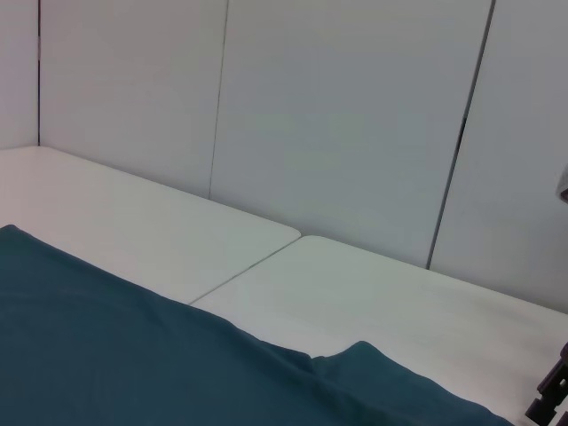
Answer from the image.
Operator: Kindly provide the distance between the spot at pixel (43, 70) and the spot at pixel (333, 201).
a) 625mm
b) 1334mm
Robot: a
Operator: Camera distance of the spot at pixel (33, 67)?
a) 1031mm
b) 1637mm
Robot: a
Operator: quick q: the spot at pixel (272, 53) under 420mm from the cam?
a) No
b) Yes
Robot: a
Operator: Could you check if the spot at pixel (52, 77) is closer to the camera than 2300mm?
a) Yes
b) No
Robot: a
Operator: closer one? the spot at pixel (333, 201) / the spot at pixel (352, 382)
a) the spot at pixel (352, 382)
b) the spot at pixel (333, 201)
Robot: a
